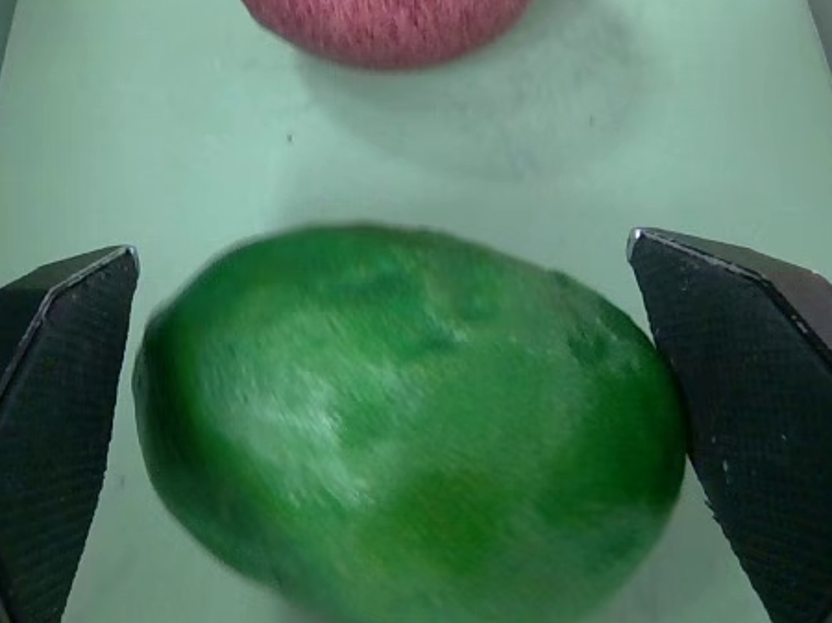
(1) For a two-finger grasp, how wide is the green fruit at column 407, row 426?
Solution: 1.7 inches.
(2) I'm curious how long the green fruit at column 407, row 426 is.
Solution: 2.4 inches.
